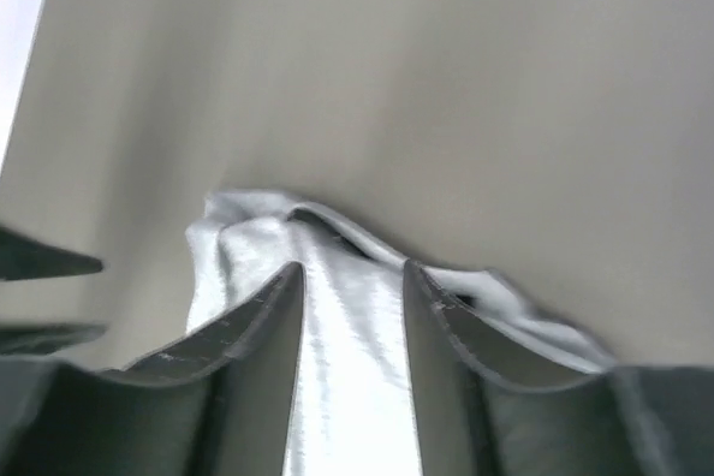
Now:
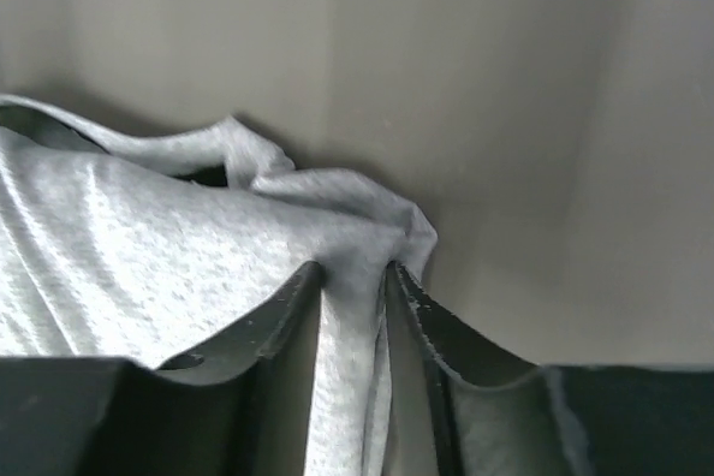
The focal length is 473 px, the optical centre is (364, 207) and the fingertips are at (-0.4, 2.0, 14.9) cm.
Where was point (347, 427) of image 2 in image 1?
out of view
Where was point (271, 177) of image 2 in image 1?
[526, 318]
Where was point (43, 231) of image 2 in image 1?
[343, 309]
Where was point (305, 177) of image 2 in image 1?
[552, 326]
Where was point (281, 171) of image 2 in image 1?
[532, 316]
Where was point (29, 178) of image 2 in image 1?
[336, 270]
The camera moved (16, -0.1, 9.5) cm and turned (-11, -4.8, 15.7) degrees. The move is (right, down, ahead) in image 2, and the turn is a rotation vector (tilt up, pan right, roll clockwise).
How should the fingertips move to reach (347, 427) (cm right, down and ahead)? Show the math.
Same point in image 1: out of view, so can't triangulate
Estimated depth ≈ 15.8 cm
Right of the camera = (x - centre x) * depth / focal length = (347 - 364) * 15.8 / 473 = -0.6 cm
Down from the camera = (y - centre y) * depth / focal length = (427 - 207) * 15.8 / 473 = 7.3 cm
Offset = (right, down, depth) - fingertips = (-0.6, 7.3, 15.8) - (-0.4, 2.0, 14.9) = (-0.2, 5.3, 0.9) cm
Is that point where the fingertips would close? no
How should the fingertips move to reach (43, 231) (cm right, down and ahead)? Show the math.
Same point in image 1: (343, 309)
Lens distortion: small
Corrected for the turn = (343, 309) rotated by (11, 4.8, -15.7) degrees = (398, 214)
Shift in x = 398 - 43 = 355 px
Pixels from centre = 398 - 364 = 34 px
Depth = (focal length * move right - pixels from centre * move ahead) / shift = (473 * 16 - 34 * 9.5) / 355 = (7568 - 323) / 355 = 7245 / 355 = 20.4 cm
Right of the camera ≈ -14.0 cm
Down from the camera ≈ 1.1 cm
Offset = (right, down, depth) - fingertips = (-14.0, 1.1, 20.4) - (-0.4, 2.0, 14.9) = (-13.6, -0.9, 5.5) cm
Is that point where the fingertips would close? no
